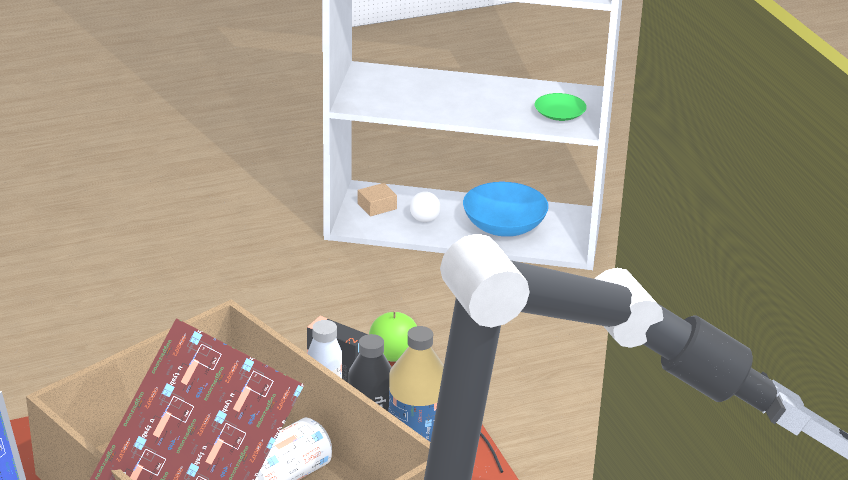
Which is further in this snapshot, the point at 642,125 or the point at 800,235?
the point at 642,125

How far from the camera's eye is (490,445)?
216.3 centimetres

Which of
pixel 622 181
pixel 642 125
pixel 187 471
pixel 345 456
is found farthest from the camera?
pixel 622 181

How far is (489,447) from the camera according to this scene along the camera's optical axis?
2161mm

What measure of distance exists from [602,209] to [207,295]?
0.916 m

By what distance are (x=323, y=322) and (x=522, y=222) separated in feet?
5.532

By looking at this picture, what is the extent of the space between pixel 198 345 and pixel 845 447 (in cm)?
71.4

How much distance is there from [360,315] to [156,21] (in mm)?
1424

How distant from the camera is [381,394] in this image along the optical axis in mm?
2098

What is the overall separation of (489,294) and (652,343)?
1.146ft

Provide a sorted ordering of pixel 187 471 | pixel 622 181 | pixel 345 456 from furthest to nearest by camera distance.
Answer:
pixel 622 181 → pixel 345 456 → pixel 187 471

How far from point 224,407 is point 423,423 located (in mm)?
247

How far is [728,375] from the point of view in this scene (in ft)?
5.875

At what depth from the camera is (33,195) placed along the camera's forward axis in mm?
3871

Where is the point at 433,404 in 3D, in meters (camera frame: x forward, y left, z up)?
(2.047, -0.011, -0.193)

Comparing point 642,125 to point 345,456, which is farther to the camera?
point 642,125

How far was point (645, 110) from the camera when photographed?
2276 millimetres

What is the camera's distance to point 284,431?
6.829 ft

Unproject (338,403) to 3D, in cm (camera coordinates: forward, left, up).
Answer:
(208.8, 10.2, -19.5)

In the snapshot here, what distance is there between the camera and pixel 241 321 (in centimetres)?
219.1

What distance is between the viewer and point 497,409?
10.780 feet

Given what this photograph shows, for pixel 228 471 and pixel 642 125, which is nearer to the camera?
pixel 228 471

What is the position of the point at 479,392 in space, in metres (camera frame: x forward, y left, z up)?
(1.567, -0.050, -0.137)
